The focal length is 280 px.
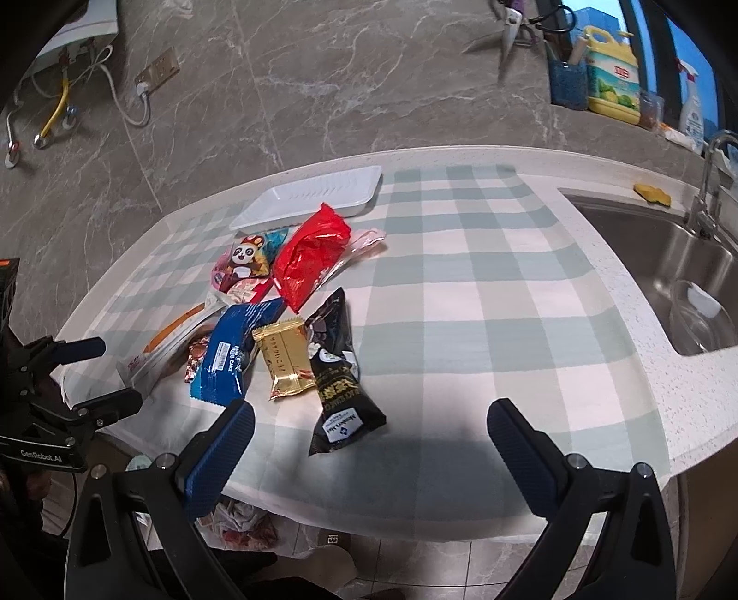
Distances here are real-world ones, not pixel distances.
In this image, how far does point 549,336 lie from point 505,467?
12.0 centimetres

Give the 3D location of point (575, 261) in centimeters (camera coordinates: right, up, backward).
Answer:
(23.2, 6.6, -25.4)

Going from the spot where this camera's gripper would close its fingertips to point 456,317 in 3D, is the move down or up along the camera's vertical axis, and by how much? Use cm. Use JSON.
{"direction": "up", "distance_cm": 3.9}

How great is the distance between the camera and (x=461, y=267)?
293 millimetres

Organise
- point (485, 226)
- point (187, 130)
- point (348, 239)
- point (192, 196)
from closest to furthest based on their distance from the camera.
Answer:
1. point (348, 239)
2. point (485, 226)
3. point (187, 130)
4. point (192, 196)

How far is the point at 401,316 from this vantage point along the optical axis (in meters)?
0.26

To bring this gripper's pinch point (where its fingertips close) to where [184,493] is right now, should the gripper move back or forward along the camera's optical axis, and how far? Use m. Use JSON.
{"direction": "back", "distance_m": 0.073}

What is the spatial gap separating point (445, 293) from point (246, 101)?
0.60 meters

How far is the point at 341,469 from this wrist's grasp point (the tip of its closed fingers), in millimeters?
75

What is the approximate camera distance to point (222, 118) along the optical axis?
1.552 feet

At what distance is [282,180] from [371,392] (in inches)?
22.52

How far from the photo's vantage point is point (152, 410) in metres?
0.23

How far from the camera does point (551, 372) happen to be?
18.4cm

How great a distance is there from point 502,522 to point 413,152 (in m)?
0.60

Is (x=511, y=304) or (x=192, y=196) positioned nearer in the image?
(x=511, y=304)

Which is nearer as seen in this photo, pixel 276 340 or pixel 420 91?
pixel 276 340

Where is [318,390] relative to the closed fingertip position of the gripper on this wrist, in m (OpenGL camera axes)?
(-0.034, -0.008, -0.046)

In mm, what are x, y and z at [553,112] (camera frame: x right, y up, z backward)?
(377, 425, -371)

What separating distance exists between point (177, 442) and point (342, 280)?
0.25 m

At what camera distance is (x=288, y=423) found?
198 millimetres

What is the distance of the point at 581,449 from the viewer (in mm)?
136

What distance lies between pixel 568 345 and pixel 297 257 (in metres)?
0.27

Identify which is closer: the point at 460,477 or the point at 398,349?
the point at 460,477

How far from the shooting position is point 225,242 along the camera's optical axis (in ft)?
1.62

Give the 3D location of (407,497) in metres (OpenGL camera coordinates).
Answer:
(0.023, -0.108, -0.147)

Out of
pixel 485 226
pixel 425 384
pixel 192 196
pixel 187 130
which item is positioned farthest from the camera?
pixel 192 196

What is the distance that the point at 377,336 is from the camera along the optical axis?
0.815ft
